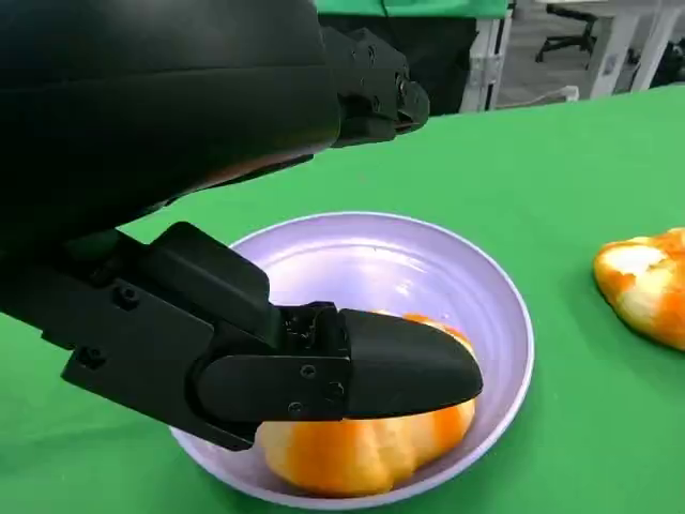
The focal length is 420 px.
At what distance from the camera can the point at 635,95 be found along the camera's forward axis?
0.525 metres

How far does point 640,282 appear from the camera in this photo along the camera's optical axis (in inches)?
9.16

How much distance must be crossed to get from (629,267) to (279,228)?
21.4 cm

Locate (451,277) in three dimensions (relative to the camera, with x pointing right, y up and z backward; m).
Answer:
(0.064, -0.012, -0.265)

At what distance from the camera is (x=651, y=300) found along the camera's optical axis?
0.225 meters

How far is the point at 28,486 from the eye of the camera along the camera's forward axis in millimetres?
186

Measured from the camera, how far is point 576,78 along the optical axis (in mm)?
2693

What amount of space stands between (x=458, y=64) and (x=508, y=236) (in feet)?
2.271

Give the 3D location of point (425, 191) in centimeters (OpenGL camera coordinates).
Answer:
(6.7, 5.9, -36.9)

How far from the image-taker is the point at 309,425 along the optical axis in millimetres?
155

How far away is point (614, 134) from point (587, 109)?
2.89 inches

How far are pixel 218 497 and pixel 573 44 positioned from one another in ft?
12.481

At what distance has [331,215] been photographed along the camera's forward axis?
296 millimetres

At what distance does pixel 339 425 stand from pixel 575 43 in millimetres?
3785

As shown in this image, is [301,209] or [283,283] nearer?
[283,283]

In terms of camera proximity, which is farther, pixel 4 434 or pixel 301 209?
pixel 301 209

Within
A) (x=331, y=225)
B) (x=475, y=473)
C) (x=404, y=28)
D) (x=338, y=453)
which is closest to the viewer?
(x=338, y=453)

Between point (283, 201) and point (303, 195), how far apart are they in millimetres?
19

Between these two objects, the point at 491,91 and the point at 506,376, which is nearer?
the point at 506,376

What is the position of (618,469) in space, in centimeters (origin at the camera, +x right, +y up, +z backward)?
(11.7, -9.2, -18.1)

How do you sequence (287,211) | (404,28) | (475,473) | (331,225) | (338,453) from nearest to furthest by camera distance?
(338,453), (475,473), (331,225), (287,211), (404,28)

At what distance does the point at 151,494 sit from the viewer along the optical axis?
0.595 feet

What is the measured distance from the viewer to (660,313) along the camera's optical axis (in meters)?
0.221
